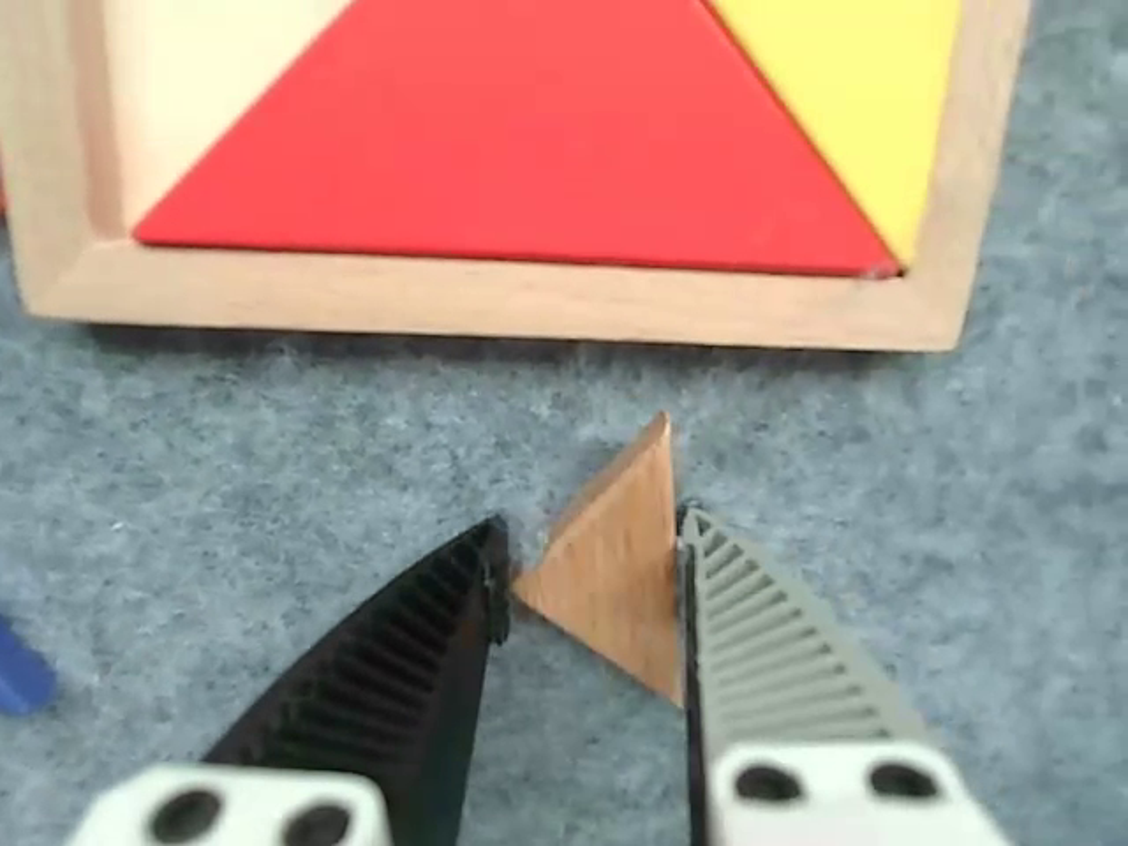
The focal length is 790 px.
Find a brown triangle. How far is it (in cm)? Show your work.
Location: (605, 580)
Edge pixels: (540, 564), (674, 558)
Size in the image = sqrt((674 - 540)^2 + (564 - 558)^2) = 134 px
Real size ≈ 1.9 cm
Depth = focal length * real size / size in the image = 790 * 1.9 / 134 = 11.2 cm
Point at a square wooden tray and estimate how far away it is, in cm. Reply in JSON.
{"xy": [80, 265], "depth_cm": 9.7}
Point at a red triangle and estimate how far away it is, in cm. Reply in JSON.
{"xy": [557, 131], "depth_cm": 9.6}
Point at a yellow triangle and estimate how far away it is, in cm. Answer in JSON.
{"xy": [855, 69], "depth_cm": 9.7}
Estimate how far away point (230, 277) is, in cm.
9.8
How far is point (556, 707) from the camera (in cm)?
13.0
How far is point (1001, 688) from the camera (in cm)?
13.5
